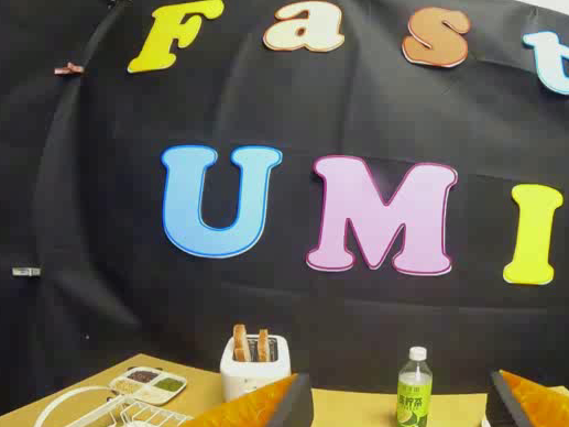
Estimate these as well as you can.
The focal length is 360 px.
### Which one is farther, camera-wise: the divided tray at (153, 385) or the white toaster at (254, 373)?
divided tray

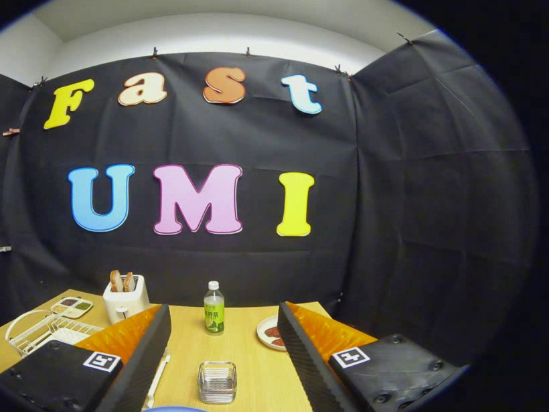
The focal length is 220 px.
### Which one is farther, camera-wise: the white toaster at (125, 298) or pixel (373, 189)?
pixel (373, 189)

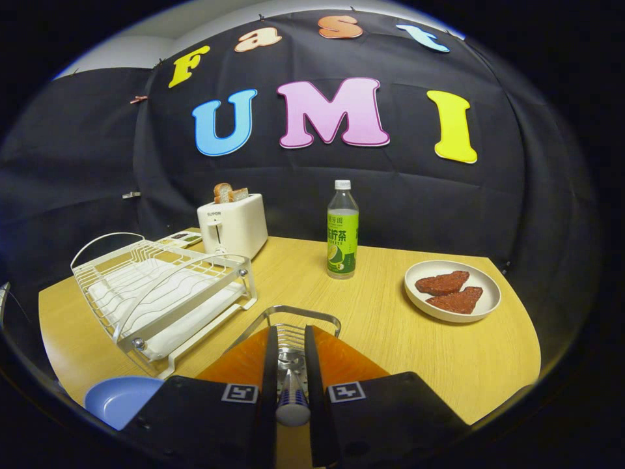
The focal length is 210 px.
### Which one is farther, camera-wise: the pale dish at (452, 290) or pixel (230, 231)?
pixel (230, 231)

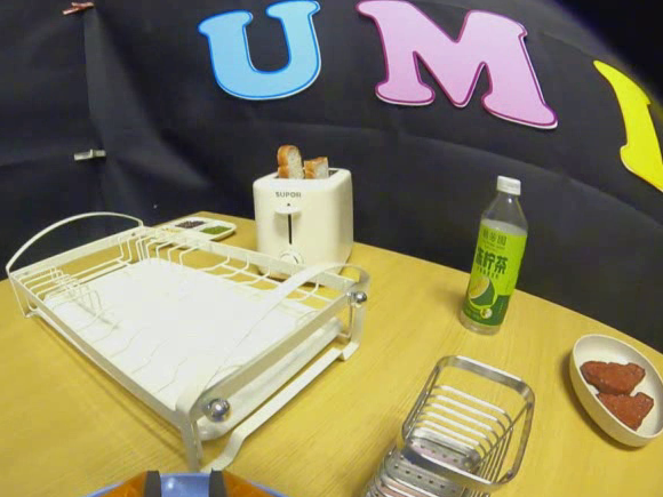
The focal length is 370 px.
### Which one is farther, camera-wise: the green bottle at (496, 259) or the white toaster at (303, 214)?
white toaster

